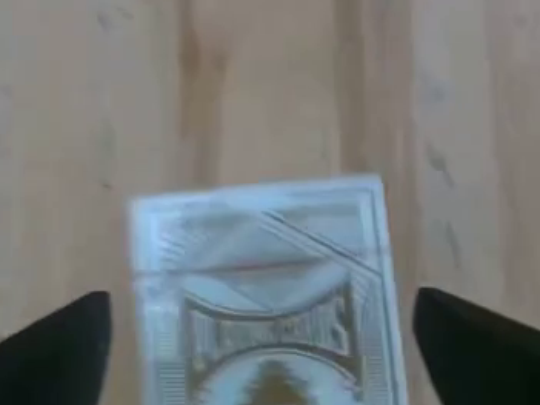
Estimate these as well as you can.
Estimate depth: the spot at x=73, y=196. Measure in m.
approx. 0.146 metres

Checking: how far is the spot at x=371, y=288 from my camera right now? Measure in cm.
approx. 15.2 centimetres

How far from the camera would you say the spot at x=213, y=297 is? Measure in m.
approx. 0.147 metres

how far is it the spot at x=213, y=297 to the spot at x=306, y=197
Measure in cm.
approx. 4.1 centimetres

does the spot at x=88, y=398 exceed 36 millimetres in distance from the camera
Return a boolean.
true

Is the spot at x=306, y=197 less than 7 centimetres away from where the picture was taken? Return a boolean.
false

